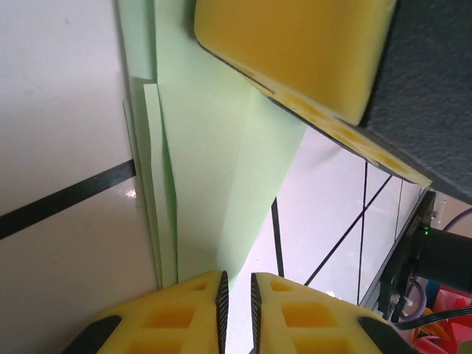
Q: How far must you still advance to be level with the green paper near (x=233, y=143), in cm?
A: 1.6 cm
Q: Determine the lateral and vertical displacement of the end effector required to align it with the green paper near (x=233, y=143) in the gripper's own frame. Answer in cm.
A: 0.2 cm left, 4.2 cm up
